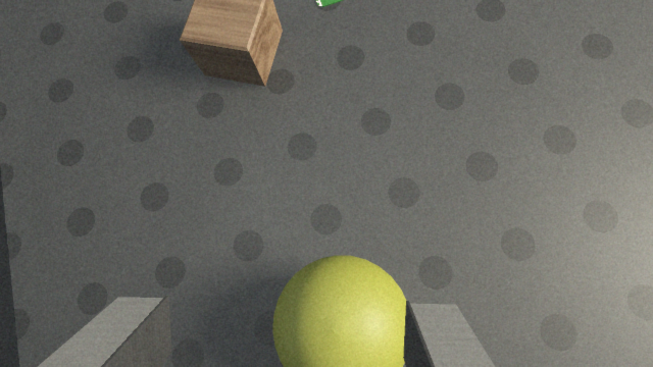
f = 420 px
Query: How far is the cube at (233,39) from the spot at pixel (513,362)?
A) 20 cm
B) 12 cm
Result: A
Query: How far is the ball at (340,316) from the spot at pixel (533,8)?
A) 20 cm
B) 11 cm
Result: A
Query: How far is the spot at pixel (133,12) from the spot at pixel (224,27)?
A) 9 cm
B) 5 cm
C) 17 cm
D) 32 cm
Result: A
